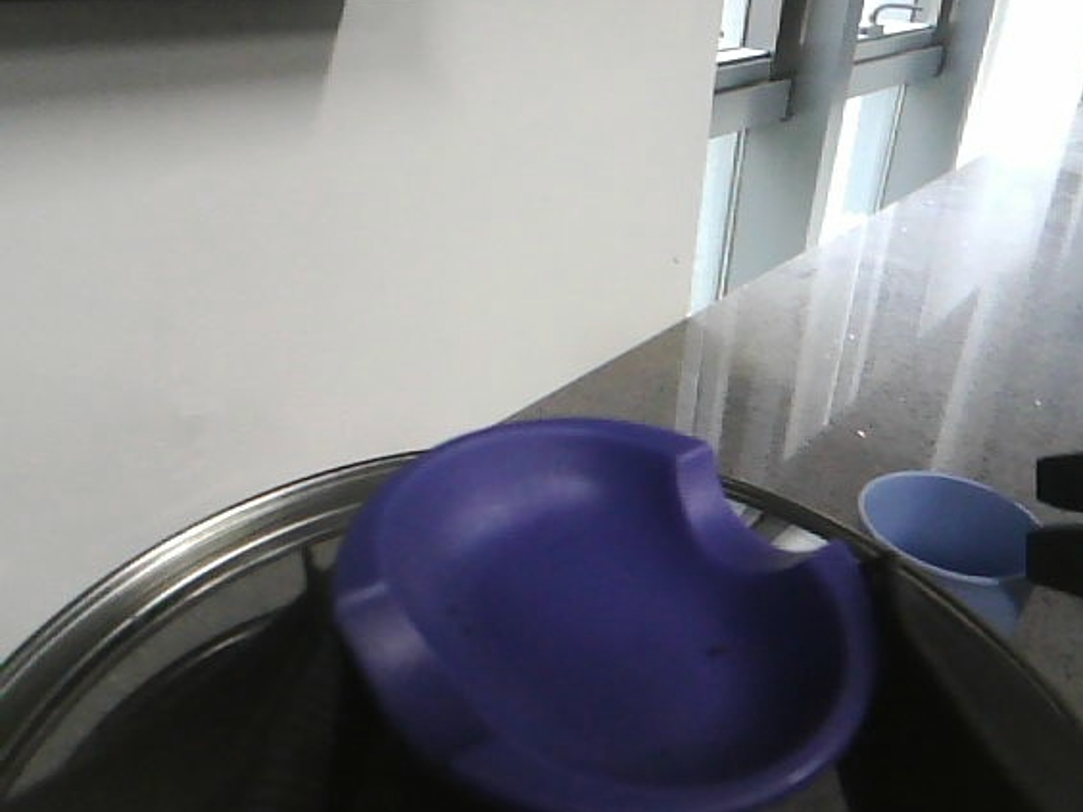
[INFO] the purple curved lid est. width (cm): 5.3
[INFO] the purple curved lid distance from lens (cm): 10.0
